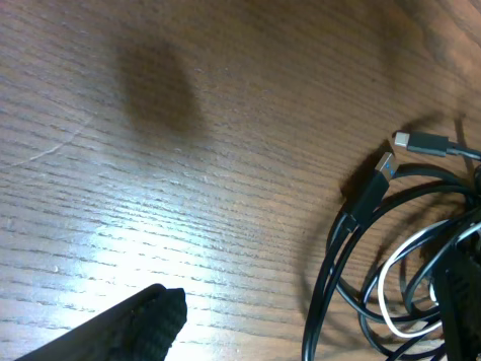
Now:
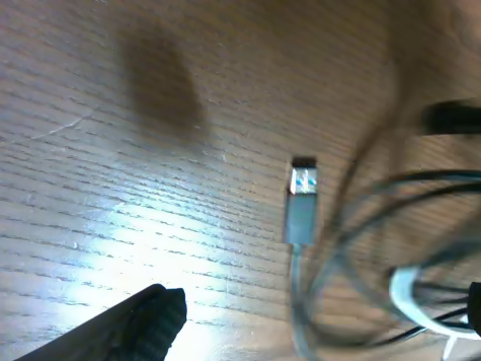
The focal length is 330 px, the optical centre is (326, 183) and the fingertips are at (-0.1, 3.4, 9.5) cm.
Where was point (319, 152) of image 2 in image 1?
[300, 170]
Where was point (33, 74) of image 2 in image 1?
[16, 102]
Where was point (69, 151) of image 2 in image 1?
[50, 176]
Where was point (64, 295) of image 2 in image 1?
[45, 319]
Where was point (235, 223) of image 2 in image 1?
[218, 242]
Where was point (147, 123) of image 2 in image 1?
[128, 146]
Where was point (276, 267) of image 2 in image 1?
[260, 283]
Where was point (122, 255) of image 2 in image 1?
[104, 277]
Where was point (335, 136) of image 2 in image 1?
[315, 154]
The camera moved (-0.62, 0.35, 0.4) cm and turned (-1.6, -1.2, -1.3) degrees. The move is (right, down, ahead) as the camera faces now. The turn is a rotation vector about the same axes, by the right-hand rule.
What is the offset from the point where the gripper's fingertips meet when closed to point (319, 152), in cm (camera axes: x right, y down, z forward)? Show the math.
Same point in image 1: (300, 170)
Lens distortion: small
With the camera's turn undone = (300, 170) rotated by (1.6, 1.2, 1.3) degrees = (307, 160)
Parallax in x = 307 - 319 = -12 px
Pixels from centre = 307 - 326 = -19 px
Depth = (focal length * move right - pixels from centre * move ahead) / parallax = (330 * (-0.62) - (-19) * 0.4) / (-12) = (-204.6 - (-7.6)) / (-12) = -197 / (-12) = 16.4 cm
Right of the camera = (x - centre x) * depth / focal length = (319 - 326) * 16.4 / 330 = -0.3 cm
Down from the camera = (y - centre y) * depth / focal length = (152 - 183) * 16.4 / 330 = -1.5 cm
From the fingertips = (right, down, depth) - fingertips = (-0.3, -1.5, 16.4) - (-0.1, 3.4, 9.5) = (-0.2, -4.9, 6.9) cm
Between the fingers? no
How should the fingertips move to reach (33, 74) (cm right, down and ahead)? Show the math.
Same point in image 1: (16, 102)
Lens distortion: small
With the camera's turn undone = (16, 102) rotated by (1.6, 1.2, 1.3) degrees = (29, 87)
Parallax in y = 87 - 74 = 13 px
Pixels from centre = 87 - 183 = -96 px
Depth = (focal length * move down - pixels from centre * move ahead) / parallax = (330 * 0.35 - (-96) * 0.4) / 13 = (115.5 - (-38.4)) / 13 = 153.9 / 13 = 11.8 cm
Right of the camera = (x - centre x) * depth / focal length = (33 - 326) * 11.8 / 330 = -10.5 cm
Down from the camera = (y - centre y) * depth / focal length = (74 - 183) * 11.8 / 330 = -3.9 cm
From the fingertips = (right, down, depth) - fingertips = (-10.5, -3.9, 11.8) - (-0.1, 3.4, 9.5) = (-10.4, -7.3, 2.3) cm
Between the fingers? no
